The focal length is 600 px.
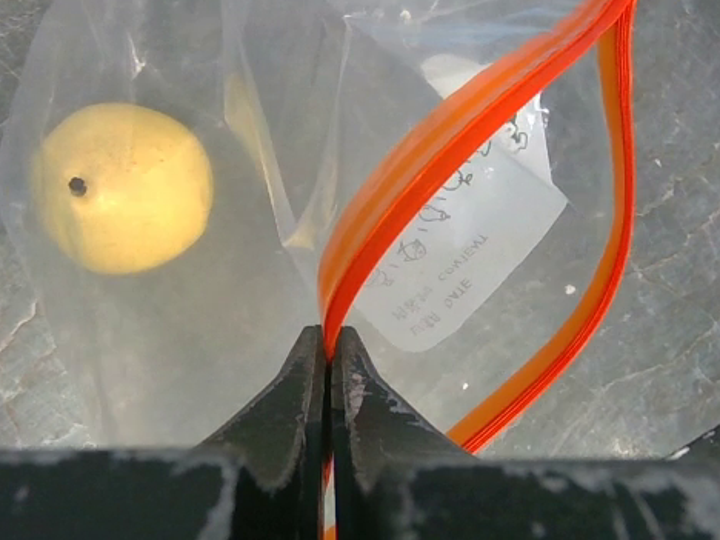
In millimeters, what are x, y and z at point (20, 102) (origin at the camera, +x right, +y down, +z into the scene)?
(-176, -87, 301)

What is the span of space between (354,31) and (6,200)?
213mm

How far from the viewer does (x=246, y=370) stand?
1.142ft

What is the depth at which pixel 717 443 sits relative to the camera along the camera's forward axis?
0.459 meters

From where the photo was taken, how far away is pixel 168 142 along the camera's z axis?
0.314 meters

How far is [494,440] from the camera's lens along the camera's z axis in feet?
1.316

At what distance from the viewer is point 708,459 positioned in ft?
1.499

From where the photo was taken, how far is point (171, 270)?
33.1 cm

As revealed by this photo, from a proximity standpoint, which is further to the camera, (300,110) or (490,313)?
(490,313)

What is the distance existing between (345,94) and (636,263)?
23.6 cm

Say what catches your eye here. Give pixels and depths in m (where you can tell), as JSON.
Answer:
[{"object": "pale yellow apple", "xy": [126, 186], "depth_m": 0.304}, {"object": "orange-red zipper strip", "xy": [451, 137]}]

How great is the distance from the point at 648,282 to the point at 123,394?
35.3cm

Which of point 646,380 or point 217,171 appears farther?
point 646,380

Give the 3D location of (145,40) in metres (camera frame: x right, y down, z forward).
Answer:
(-0.116, -0.124, 0.316)

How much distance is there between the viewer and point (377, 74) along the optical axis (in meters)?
0.354

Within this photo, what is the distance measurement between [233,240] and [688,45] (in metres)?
0.343

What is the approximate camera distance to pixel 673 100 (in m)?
0.422

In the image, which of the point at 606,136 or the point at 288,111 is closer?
the point at 288,111
